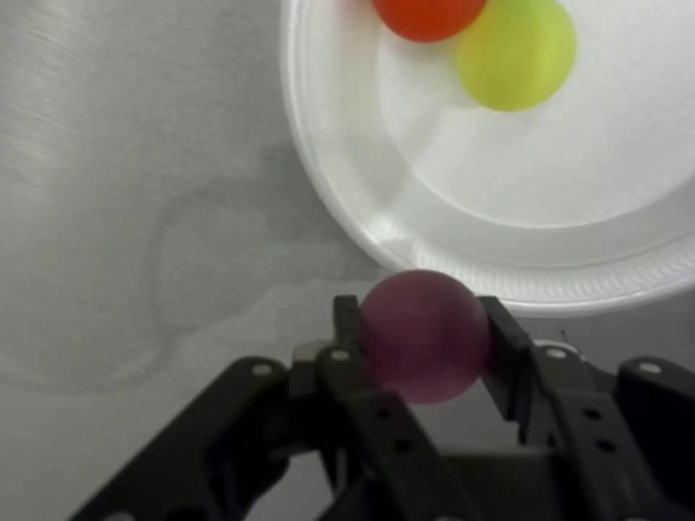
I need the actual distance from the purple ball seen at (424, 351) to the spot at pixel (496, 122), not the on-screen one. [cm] approx. 12.3 centimeters
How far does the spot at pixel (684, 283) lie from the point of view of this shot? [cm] approx. 23.8 centimeters
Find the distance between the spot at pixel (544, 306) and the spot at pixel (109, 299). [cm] approx. 22.0 centimeters
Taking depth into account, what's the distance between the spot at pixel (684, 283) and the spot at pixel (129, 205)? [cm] approx. 25.1 centimeters
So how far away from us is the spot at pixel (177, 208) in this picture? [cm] approx. 24.7 centimeters
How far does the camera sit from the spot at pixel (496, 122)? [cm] approx. 22.2 centimeters
